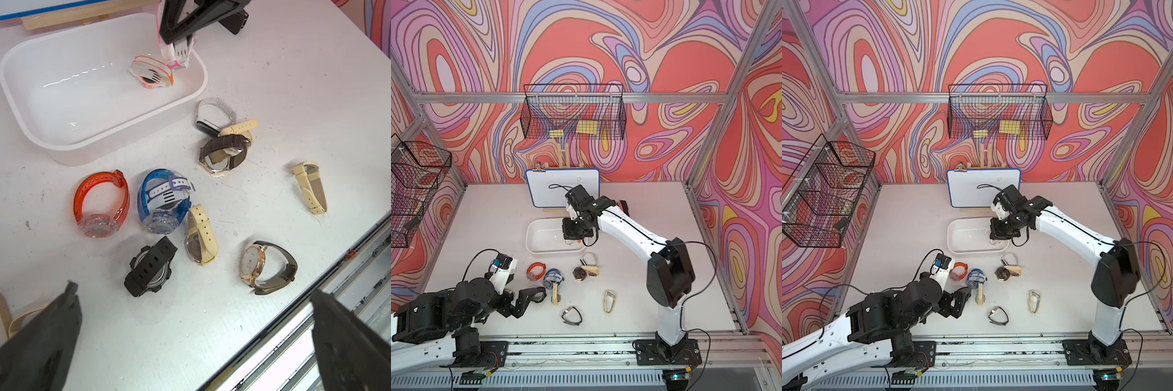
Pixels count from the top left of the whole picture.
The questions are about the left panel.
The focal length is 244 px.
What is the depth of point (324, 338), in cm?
8.5
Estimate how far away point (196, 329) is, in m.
0.273
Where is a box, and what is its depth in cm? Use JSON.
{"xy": [8, 82], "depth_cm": 28.8}
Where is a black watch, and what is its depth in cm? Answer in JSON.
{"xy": [151, 272], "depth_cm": 23.4}
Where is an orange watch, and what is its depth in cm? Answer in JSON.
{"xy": [152, 74], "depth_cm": 39.1}
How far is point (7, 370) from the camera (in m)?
0.061
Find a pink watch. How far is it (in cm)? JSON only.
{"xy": [174, 55], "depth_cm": 25.2}
